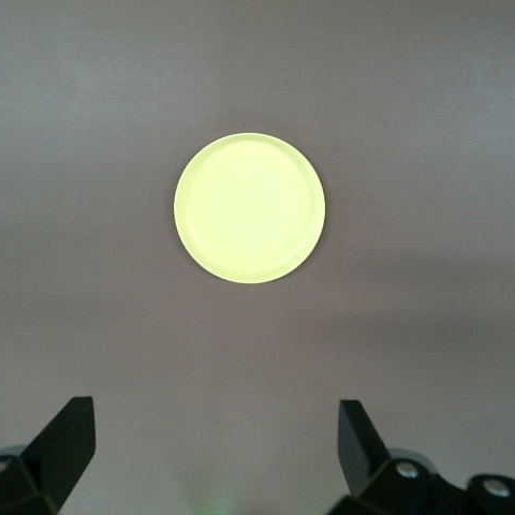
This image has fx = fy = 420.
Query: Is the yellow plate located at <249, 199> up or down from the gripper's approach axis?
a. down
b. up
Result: b.
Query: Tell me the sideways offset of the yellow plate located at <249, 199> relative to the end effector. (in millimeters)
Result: 16 mm right
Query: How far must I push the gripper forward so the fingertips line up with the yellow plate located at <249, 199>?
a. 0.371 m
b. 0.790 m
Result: a.
